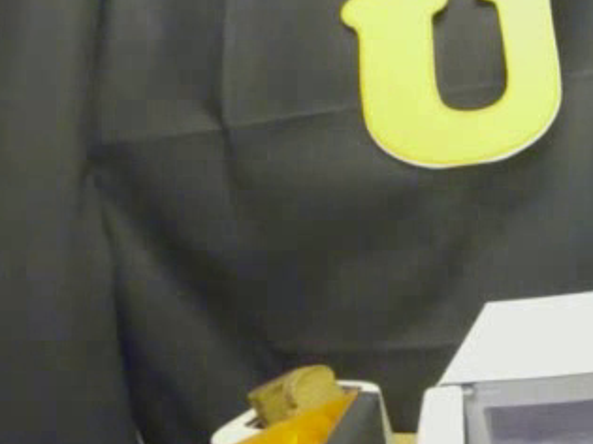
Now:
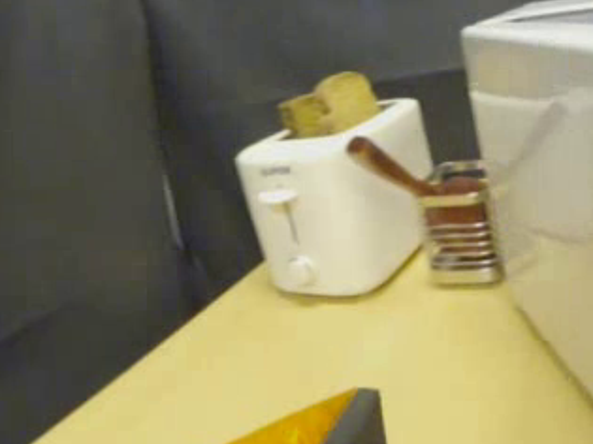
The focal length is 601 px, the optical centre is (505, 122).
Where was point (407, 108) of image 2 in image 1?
[369, 395]
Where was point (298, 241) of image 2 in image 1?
out of view
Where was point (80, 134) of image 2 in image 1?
[42, 363]
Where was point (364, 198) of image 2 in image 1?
out of view
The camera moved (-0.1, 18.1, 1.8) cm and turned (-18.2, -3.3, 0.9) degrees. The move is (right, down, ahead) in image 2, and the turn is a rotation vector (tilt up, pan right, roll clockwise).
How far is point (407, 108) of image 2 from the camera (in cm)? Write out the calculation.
Match in image 1: (369, 395)
Lens distortion: too large to triangulate
Estimated depth ≈ 71.3 cm
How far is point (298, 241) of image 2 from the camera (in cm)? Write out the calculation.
Match in image 1: out of view, so can't triangulate
Estimated depth ≈ 58.3 cm
